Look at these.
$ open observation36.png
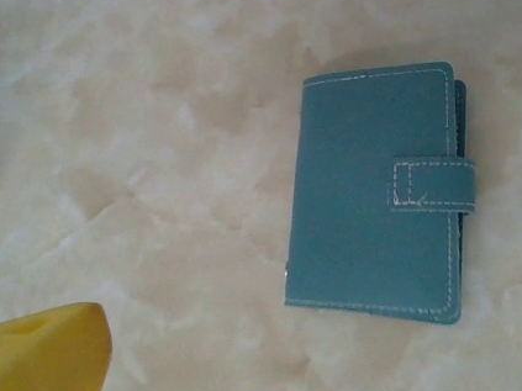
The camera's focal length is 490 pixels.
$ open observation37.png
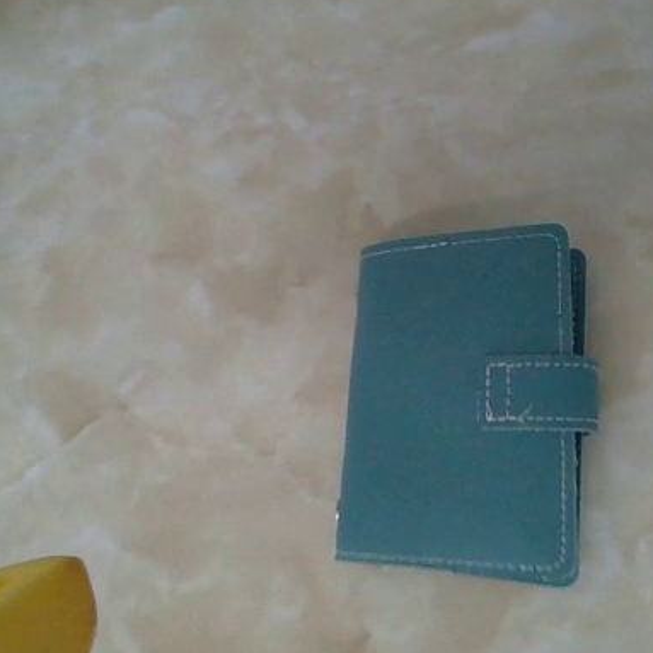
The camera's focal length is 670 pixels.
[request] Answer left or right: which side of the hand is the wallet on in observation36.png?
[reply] Right
